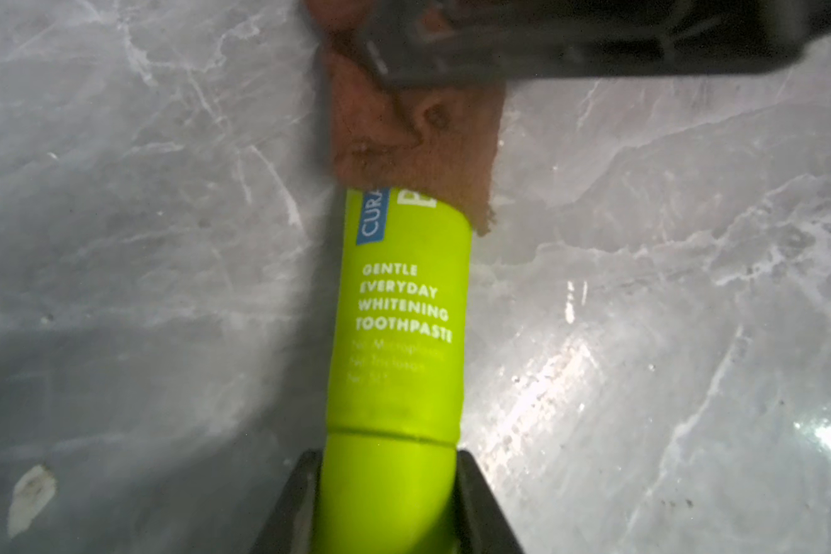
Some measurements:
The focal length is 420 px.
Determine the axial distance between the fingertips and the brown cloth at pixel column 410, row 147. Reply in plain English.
The forward offset of the brown cloth at pixel column 410, row 147 from the gripper's fingertips along the gripper's axis is 4.5cm.
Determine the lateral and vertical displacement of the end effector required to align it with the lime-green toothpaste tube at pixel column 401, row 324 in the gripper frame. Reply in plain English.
To point right at the lime-green toothpaste tube at pixel column 401, row 324, I need to shift 0.1cm right and 3.0cm up.
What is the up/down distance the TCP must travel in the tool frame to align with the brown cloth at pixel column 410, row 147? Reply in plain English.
According to the wrist camera, the brown cloth at pixel column 410, row 147 sits relative to the claw's center line at 5.7cm up.
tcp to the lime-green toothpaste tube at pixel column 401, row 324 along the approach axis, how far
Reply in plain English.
Counting only the direction the gripper points, the lime-green toothpaste tube at pixel column 401, row 324 is ahead of the jaw tips by 1.0cm.
